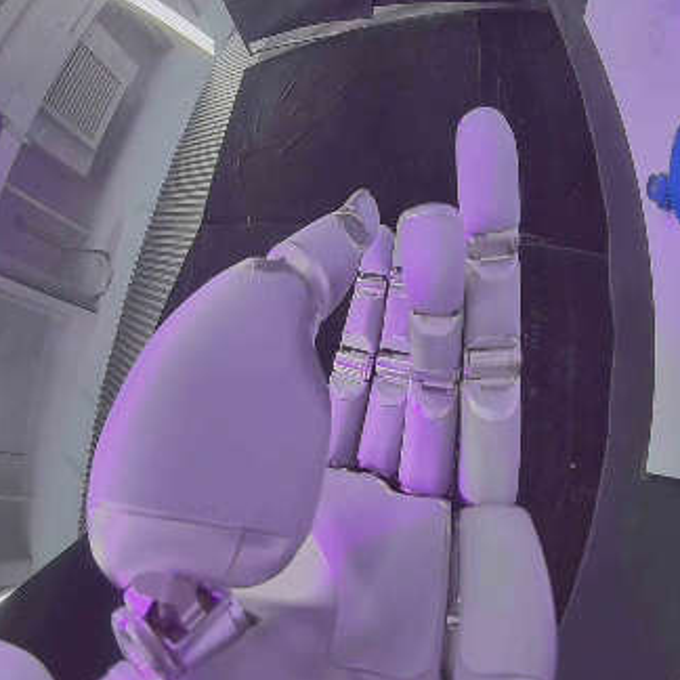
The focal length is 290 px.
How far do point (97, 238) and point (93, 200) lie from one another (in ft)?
0.867

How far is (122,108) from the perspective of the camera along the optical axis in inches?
55.20

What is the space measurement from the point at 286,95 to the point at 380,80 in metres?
0.411

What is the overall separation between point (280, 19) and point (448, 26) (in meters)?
0.748

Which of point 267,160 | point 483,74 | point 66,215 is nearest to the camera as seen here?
point 483,74

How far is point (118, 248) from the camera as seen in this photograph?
4.358 feet

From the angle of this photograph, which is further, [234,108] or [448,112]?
[234,108]

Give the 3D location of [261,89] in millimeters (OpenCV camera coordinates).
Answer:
(-341, -923, 1061)

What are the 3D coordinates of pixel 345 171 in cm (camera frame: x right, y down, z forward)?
(2.5, -43.0, 84.2)

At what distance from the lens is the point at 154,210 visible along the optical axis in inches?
48.84

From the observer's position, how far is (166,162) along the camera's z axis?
1.322 metres

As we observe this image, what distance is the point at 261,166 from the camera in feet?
3.210

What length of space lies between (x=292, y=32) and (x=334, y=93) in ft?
1.775

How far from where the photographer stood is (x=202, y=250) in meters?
1.027

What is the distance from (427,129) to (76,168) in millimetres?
2118

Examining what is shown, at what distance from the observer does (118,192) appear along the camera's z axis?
1.414 m

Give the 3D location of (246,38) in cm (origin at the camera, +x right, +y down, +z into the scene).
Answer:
(-43.0, -119.4, 103.0)

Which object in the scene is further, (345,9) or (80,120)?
(80,120)

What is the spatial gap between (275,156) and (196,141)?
625 mm

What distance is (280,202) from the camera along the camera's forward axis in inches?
36.09

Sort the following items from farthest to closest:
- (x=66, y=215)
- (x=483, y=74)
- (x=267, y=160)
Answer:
(x=66, y=215) → (x=267, y=160) → (x=483, y=74)

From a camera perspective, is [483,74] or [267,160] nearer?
[483,74]

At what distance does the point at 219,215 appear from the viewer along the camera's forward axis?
40.32 inches
